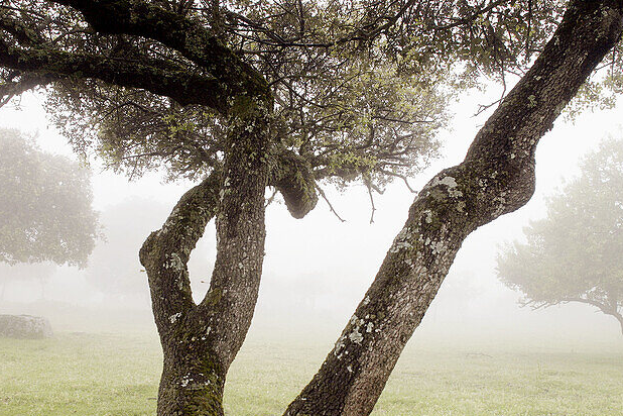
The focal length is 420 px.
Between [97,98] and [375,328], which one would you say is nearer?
[375,328]

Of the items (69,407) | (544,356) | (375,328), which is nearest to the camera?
(375,328)

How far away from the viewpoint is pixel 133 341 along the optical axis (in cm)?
3155

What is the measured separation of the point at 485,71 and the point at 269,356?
23389 millimetres

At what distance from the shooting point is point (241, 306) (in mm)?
4412

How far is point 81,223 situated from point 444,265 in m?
33.4

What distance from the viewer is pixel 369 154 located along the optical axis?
9.96 meters

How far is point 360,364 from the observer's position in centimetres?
310

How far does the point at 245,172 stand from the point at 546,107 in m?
3.08

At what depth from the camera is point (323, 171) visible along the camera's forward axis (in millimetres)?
9368

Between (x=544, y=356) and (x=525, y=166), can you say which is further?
(x=544, y=356)

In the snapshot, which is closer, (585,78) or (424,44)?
(585,78)

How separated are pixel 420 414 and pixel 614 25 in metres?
10.3

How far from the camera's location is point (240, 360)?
23130mm

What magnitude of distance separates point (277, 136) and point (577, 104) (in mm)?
5162

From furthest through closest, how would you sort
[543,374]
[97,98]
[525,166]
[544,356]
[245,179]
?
[544,356]
[543,374]
[97,98]
[245,179]
[525,166]

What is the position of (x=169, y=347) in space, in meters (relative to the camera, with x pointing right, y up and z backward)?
(-1.36, -1.36, -3.91)

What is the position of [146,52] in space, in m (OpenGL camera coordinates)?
(-2.51, 2.32, -6.69)

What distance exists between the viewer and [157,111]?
8310mm

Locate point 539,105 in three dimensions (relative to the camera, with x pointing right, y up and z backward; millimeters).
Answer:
(2085, 903, -3882)

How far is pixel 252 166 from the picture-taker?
4.83 m

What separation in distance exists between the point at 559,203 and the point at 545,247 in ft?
11.5

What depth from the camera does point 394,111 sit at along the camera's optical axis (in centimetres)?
966
